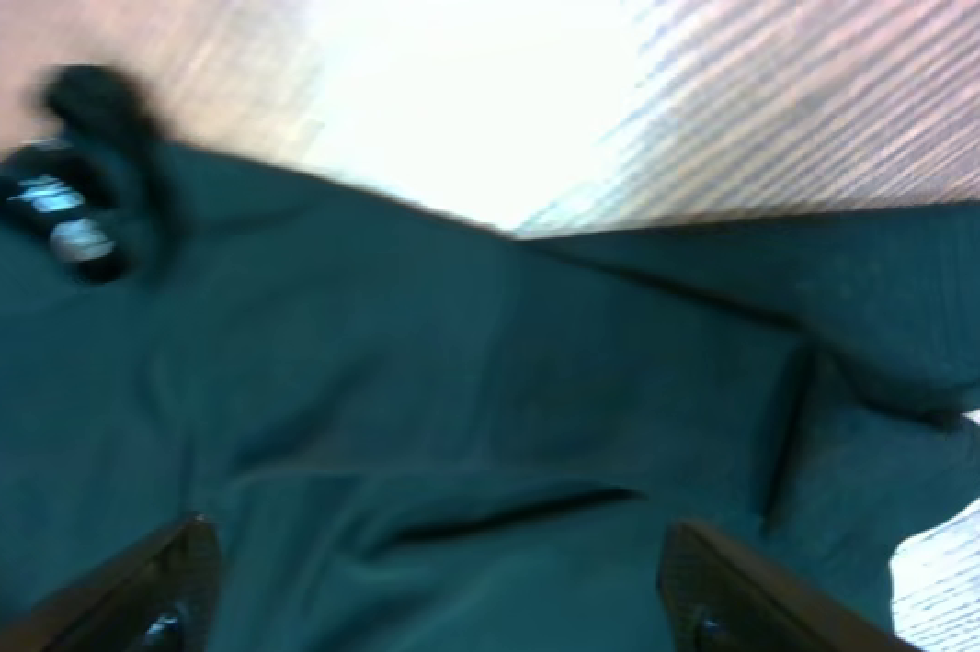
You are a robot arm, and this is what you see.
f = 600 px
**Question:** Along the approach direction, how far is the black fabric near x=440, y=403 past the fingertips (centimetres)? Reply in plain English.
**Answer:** The along-axis distance from the fingertips to the black fabric near x=440, y=403 works out to 16.4 centimetres.

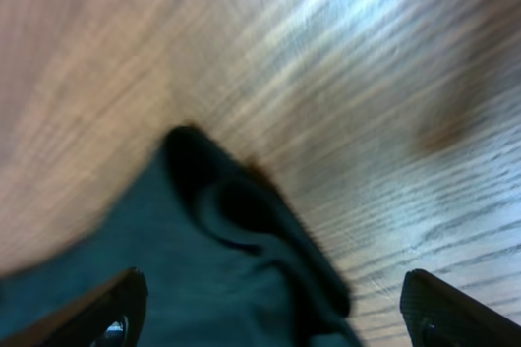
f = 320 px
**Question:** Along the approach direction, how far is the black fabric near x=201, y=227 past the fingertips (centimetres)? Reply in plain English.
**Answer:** The along-axis distance from the fingertips to the black fabric near x=201, y=227 works out to 8.2 centimetres.

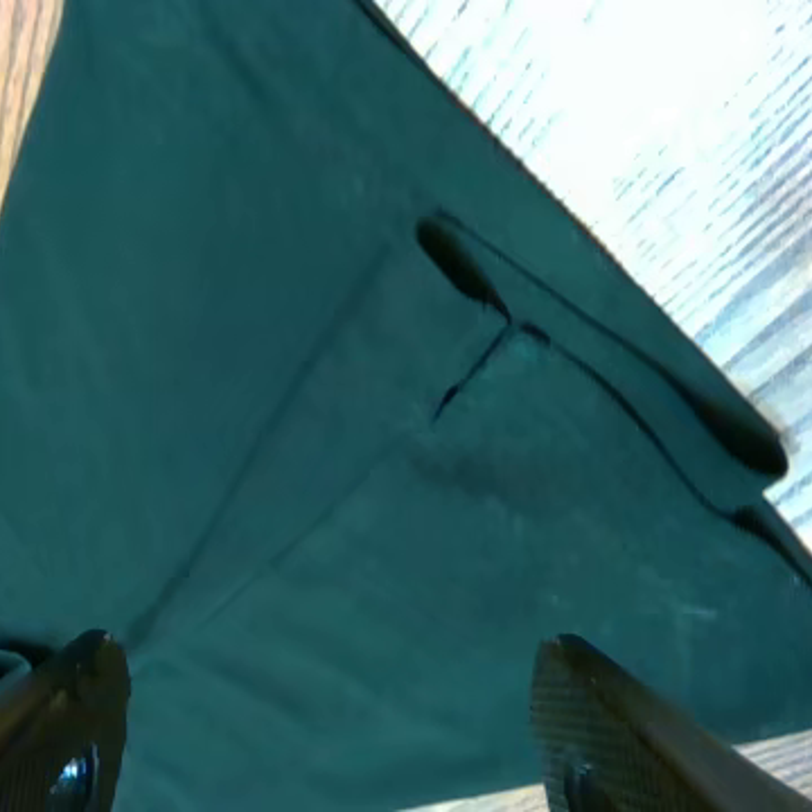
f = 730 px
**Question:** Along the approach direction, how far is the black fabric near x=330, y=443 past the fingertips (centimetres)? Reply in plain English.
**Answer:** The along-axis distance from the fingertips to the black fabric near x=330, y=443 works out to 16.4 centimetres.

